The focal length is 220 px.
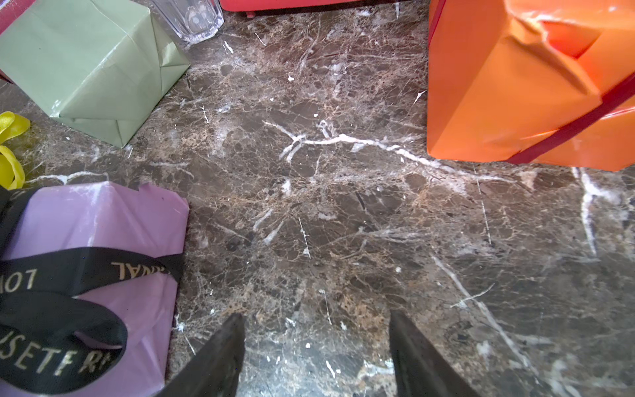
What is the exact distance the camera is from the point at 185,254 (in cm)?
20.2

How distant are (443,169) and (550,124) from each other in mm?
70

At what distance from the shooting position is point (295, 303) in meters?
0.175

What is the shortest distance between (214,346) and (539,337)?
0.198 meters

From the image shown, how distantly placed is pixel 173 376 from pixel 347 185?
19.9 centimetres

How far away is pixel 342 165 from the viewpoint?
20.5cm

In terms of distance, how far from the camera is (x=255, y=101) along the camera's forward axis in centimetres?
24.6

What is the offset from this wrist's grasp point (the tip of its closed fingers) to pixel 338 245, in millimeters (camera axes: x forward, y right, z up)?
(88, 18, 13)

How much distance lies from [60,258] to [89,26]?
0.235m

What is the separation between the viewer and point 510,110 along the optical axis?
12.6 cm

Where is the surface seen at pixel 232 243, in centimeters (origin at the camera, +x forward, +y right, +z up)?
(19.9, -7.4, -3.9)

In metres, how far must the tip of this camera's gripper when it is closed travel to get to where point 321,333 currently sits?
0.083

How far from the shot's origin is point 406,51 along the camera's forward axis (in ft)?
0.771

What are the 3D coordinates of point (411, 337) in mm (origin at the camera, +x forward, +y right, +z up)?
(77, 33, -45)

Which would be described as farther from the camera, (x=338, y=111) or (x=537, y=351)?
(x=338, y=111)

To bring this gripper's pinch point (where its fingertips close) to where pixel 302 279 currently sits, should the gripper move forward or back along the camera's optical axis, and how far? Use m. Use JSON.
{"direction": "forward", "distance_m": 0.084}

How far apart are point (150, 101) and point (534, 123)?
0.350 meters

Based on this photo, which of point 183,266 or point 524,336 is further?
point 183,266

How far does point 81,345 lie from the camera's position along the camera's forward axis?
0.117m

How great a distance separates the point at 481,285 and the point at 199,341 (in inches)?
8.59

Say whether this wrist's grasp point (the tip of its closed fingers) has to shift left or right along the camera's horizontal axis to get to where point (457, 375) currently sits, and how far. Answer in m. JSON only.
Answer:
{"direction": "right", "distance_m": 0.039}

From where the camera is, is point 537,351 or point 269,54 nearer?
point 537,351

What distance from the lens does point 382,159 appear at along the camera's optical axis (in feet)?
0.660

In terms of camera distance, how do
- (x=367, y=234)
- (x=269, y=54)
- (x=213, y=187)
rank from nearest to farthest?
(x=367, y=234) → (x=213, y=187) → (x=269, y=54)

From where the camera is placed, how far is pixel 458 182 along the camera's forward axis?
184 mm

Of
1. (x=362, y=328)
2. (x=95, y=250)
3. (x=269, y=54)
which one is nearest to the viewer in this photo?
(x=95, y=250)

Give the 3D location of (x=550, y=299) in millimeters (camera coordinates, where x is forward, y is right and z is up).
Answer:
(150, 159, -65)
